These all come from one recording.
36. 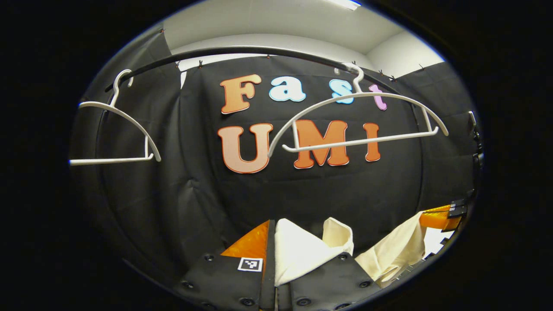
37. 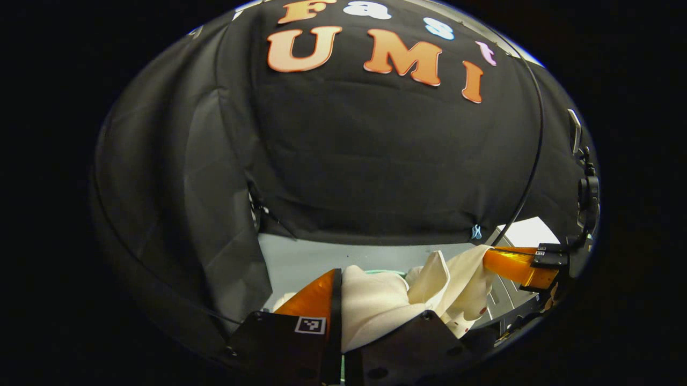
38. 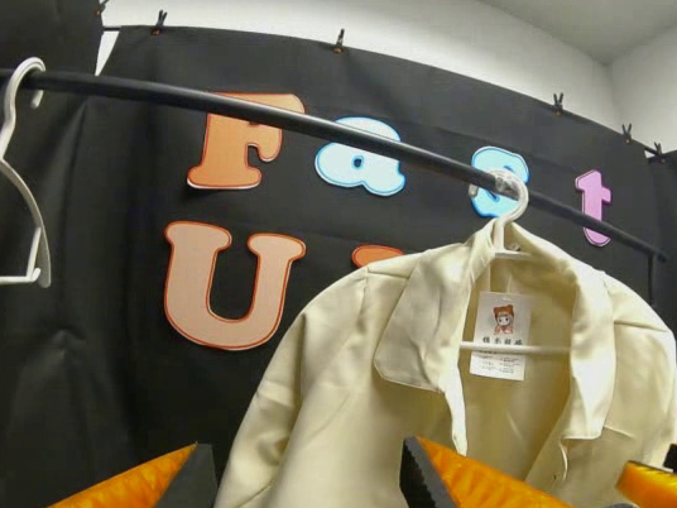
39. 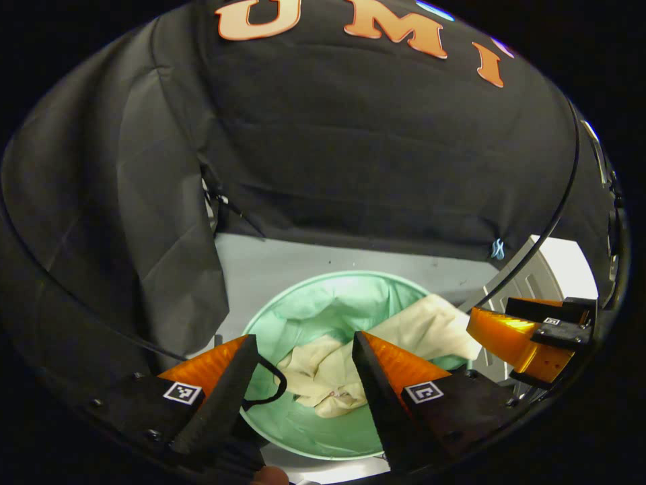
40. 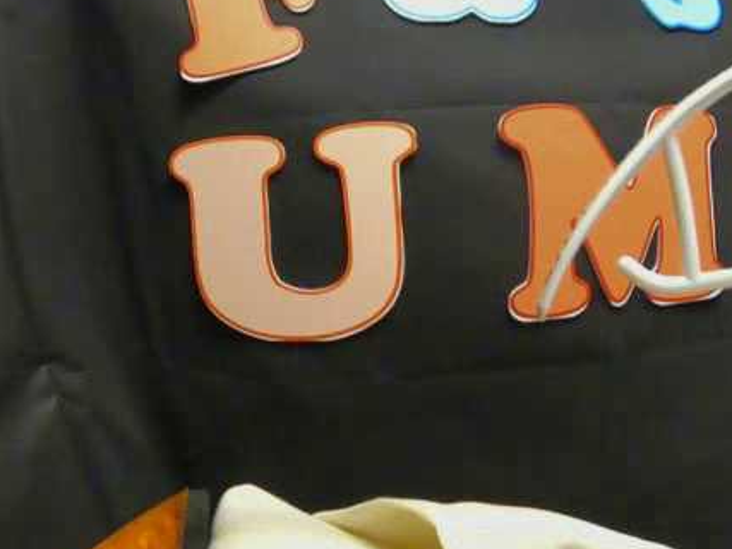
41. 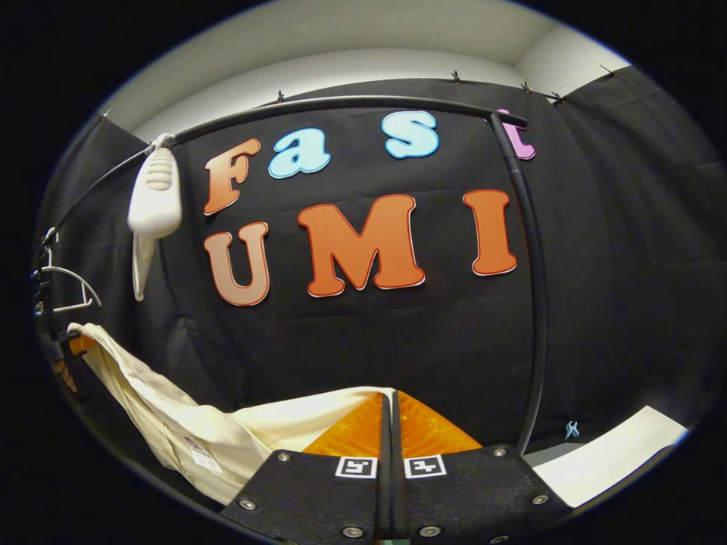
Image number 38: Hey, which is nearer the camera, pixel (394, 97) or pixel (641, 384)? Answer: pixel (641, 384)
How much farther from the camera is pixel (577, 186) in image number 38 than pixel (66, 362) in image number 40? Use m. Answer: 0.354
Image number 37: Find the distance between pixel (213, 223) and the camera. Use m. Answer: 0.558
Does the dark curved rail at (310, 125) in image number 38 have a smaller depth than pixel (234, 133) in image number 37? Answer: yes
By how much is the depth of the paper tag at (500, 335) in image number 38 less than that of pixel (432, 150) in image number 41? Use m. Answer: 0.446
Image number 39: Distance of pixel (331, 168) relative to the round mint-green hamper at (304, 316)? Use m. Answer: 0.662
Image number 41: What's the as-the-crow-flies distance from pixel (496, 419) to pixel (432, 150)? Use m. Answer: 1.301
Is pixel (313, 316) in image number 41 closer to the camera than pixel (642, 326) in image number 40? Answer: no
